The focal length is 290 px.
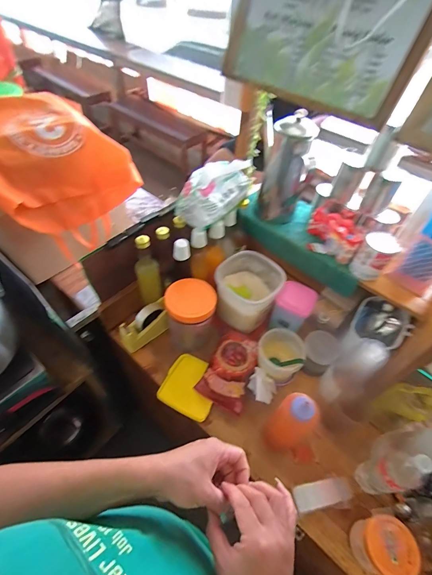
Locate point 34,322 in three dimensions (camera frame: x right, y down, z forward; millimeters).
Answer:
(-685, 133, 1106)

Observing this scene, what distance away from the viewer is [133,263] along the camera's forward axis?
2.591ft

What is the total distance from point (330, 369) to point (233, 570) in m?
0.524

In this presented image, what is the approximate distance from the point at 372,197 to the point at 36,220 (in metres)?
0.947

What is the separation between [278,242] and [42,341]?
2.418ft

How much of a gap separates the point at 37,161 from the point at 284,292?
808 millimetres

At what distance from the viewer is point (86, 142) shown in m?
0.858

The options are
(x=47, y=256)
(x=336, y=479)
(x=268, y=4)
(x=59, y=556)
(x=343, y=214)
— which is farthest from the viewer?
(x=47, y=256)

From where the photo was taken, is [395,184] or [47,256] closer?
[395,184]

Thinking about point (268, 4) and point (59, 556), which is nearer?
point (59, 556)

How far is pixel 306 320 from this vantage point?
82.1cm

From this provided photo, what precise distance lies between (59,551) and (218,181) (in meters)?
0.704

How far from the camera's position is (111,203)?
996 millimetres

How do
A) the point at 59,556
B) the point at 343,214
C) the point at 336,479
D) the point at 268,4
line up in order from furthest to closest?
the point at 343,214 > the point at 336,479 > the point at 268,4 > the point at 59,556

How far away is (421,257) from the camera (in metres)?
0.671

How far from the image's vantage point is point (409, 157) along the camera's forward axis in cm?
64.1

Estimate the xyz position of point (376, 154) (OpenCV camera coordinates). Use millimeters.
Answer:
(364, -301, 662)

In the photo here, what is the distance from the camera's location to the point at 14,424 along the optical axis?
76.3 centimetres

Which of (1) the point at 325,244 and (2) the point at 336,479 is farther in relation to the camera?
(1) the point at 325,244

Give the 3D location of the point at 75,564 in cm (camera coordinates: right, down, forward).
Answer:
(-12.1, 23.8, 25.1)

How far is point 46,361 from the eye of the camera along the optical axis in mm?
849

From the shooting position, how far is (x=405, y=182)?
67.4 centimetres

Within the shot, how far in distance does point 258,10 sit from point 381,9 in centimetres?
21.1
